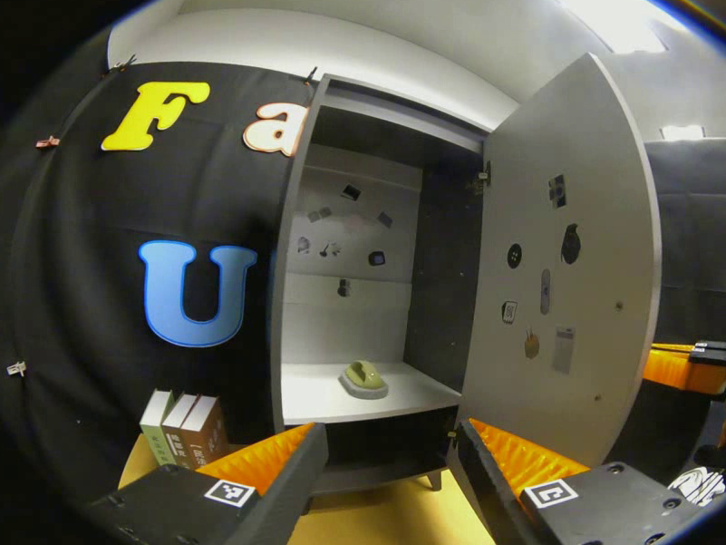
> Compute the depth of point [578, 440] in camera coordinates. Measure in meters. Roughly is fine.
It's about 0.23 m away.
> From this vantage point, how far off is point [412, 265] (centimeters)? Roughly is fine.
78 cm from the camera.
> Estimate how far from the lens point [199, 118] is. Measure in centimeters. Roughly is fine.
I'd say 65 cm.
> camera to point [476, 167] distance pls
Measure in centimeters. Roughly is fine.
That's 55 cm.
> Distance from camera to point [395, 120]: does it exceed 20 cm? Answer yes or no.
yes
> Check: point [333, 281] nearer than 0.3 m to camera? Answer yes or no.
no
